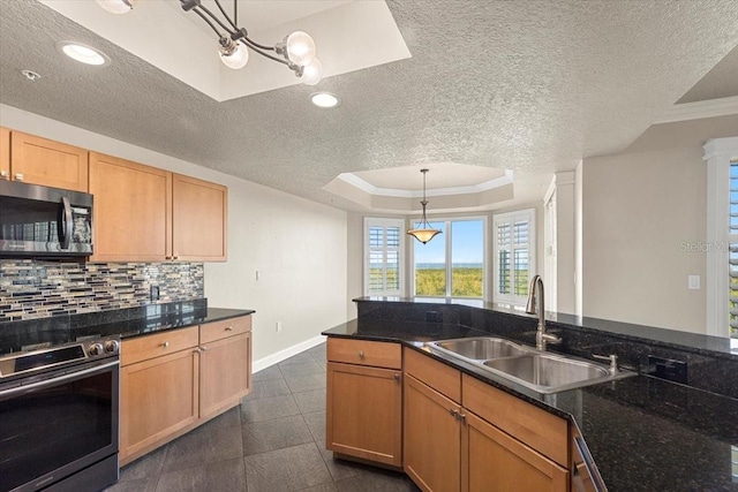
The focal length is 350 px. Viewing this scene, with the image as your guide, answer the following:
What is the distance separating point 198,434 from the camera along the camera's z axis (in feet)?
9.09

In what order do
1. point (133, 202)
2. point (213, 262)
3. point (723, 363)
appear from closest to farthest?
point (723, 363), point (133, 202), point (213, 262)

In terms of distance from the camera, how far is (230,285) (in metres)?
3.91

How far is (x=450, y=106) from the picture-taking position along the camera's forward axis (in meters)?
2.17

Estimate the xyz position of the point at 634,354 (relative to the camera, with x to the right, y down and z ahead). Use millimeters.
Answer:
(1134, 463, 1509)

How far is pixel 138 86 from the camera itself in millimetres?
1937

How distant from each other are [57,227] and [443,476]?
2526 mm

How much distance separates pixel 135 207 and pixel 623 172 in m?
3.93

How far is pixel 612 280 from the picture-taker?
3074 millimetres

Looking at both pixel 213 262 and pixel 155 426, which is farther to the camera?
pixel 213 262

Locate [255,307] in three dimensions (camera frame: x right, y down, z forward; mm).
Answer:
(-1377, 741, 4285)

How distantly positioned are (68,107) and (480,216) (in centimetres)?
597

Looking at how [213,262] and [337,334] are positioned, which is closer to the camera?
[337,334]

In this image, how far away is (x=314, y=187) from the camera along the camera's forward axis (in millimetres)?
4488

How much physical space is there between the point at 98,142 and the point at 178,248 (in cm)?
98

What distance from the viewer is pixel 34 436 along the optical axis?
1.75 metres

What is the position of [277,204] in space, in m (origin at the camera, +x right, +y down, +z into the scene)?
(-1.24, -0.56, 4.77)

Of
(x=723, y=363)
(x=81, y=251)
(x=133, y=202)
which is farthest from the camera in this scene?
(x=133, y=202)

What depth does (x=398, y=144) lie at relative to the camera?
2.92 metres

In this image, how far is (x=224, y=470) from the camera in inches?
91.3

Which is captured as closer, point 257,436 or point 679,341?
point 679,341

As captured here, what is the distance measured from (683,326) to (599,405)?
2.46 m

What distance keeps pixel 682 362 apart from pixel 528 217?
4.70 metres
